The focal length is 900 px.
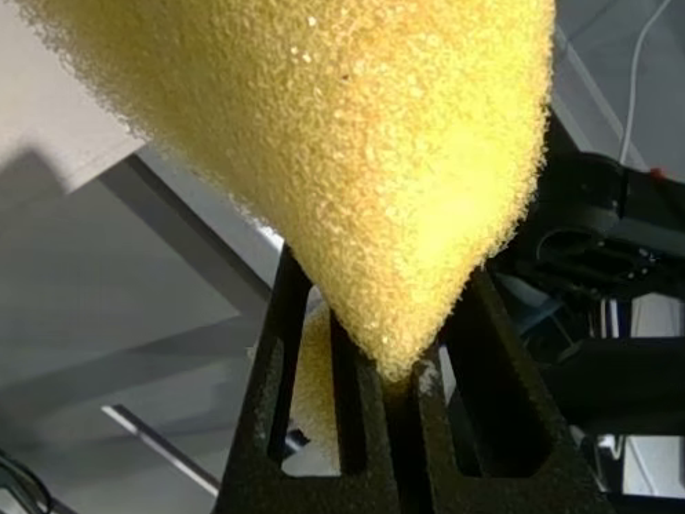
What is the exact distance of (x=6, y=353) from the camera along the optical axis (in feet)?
3.247

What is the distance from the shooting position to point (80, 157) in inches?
22.97

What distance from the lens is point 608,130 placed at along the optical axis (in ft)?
4.030

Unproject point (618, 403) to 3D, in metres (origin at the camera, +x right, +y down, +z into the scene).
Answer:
(0.102, 0.054, 0.340)

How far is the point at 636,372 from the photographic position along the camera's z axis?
33.4cm

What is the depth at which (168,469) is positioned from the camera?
1127 mm

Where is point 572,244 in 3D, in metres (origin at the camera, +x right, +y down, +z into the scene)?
(0.161, -0.009, 0.642)

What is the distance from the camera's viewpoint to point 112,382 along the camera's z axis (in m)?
0.982

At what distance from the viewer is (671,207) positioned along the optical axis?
2.079ft

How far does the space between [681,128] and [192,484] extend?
0.806 metres

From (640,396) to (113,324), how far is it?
0.648 m

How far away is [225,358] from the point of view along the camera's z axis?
0.887 meters

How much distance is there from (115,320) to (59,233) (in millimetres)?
128

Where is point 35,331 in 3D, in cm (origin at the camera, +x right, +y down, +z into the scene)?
(-32.8, 7.9, 93.6)

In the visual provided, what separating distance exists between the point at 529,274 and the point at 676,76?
0.632 metres

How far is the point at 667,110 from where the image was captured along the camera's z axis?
1213mm
